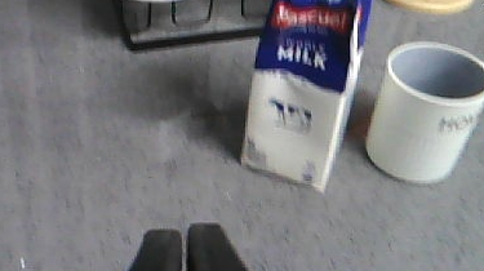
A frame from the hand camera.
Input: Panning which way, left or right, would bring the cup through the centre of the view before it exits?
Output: right
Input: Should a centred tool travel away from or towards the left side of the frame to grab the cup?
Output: away from
